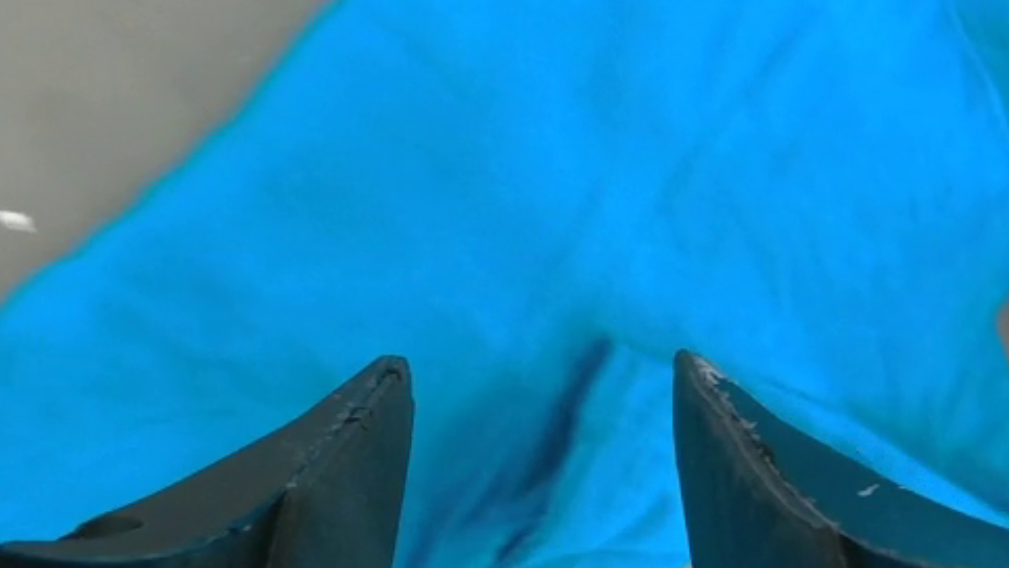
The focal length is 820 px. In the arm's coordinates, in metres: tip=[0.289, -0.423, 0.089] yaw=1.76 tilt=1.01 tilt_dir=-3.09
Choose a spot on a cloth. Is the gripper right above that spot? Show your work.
Cloth: pixel (677, 92)
Spot straight below the gripper: (495, 374)
Gap right in the image ~ 0.046 m
Gap up in the image ~ 0.071 m
Image right, in the arm's axes = (cos(yaw), sin(yaw)) = (cos(1.76), sin(1.76)) = (-0.188, 0.982)
Image up, in the arm's axes = (-sin(yaw), cos(yaw)) = (-0.982, -0.188)
Move = gap right * image right + gap up * image up = 0.046 * (-0.188, 0.982) + 0.071 * (-0.982, -0.188) = (-0.078, 0.032) m
New position = tip + move = (0.289, -0.423) + (-0.078, 0.032) = (0.211, -0.391) m
Distance to move = sqrt((-0.078)**2 + 0.032**2) = 0.084 m
Lined up (within 0.02 m)? 0.084 >= 0.02, so no
